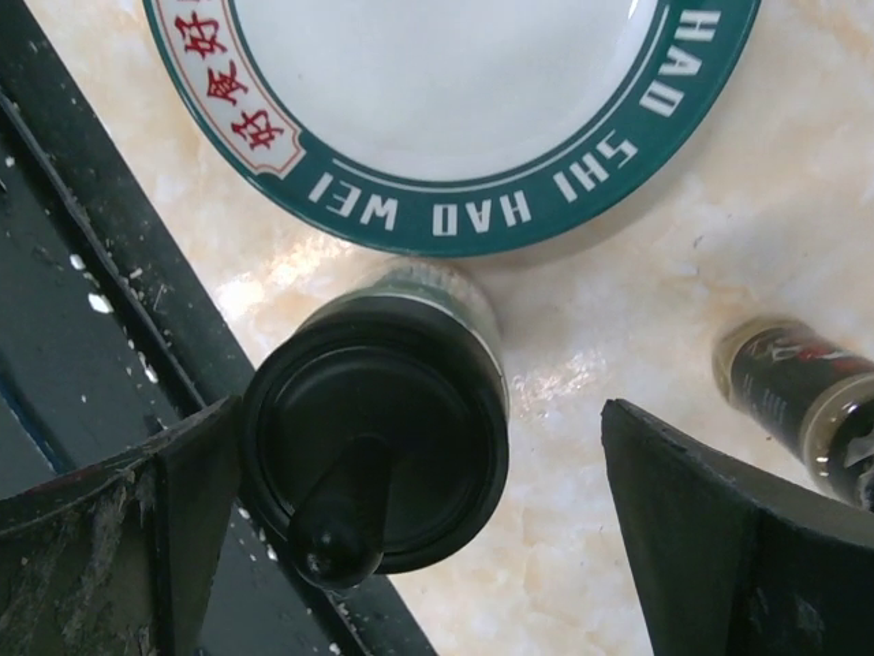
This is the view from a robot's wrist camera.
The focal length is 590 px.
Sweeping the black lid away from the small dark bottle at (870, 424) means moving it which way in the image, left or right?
left

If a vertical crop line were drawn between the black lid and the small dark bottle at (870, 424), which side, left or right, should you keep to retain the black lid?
left

